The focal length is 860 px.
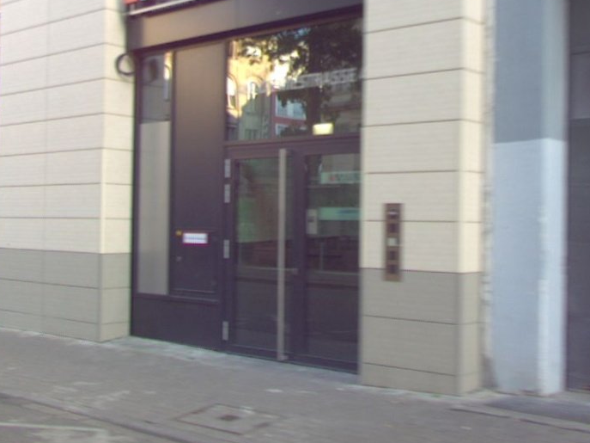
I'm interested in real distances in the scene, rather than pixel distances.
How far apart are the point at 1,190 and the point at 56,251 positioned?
1.62 m

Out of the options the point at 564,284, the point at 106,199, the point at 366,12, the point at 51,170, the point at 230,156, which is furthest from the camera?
the point at 51,170

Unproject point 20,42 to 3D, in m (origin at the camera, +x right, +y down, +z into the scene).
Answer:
(-3.81, -2.40, 11.87)

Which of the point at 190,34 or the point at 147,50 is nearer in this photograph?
the point at 190,34

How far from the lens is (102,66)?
10585mm

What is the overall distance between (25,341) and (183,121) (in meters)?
3.47

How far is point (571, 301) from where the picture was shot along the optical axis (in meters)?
7.34

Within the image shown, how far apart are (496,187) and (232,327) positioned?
3.76m

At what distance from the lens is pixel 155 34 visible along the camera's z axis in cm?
1037

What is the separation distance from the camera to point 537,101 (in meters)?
7.11

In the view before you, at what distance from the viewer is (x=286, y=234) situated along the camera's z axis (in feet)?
29.7

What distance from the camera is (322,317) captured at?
14508mm

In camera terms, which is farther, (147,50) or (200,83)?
(147,50)

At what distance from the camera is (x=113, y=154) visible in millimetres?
10708

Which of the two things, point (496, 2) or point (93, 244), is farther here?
point (93, 244)

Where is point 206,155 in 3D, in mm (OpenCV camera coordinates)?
(-1040, -752, 10057)

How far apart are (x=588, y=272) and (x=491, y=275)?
0.81 m

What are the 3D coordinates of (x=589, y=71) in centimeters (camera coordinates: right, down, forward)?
(272, -134, 784)

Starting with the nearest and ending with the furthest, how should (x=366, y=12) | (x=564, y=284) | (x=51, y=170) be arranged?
(x=564, y=284) → (x=366, y=12) → (x=51, y=170)

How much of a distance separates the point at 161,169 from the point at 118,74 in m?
1.28

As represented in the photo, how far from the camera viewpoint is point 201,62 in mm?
10126

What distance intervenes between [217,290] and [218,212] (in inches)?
34.4

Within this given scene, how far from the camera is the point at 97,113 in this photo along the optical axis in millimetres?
10643
